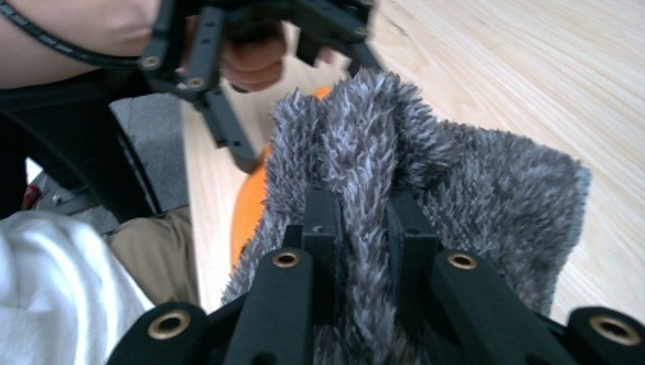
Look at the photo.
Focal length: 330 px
Can you measure the light wood table at x=533, y=69 to the grey fuzzy cloth at x=457, y=183? A rough figure will do.
=> 28 cm.
What's the depth of the light wood table at x=533, y=69 in this frame? A rough figure will do.
=> 31 cm.
The grey fuzzy cloth at x=457, y=183 nearer to the lens than point x=212, y=321?
=> No.
I want the depth gap: how far behind point x=332, y=262 is point x=581, y=46? A rough figure will do.
=> 24 cm.
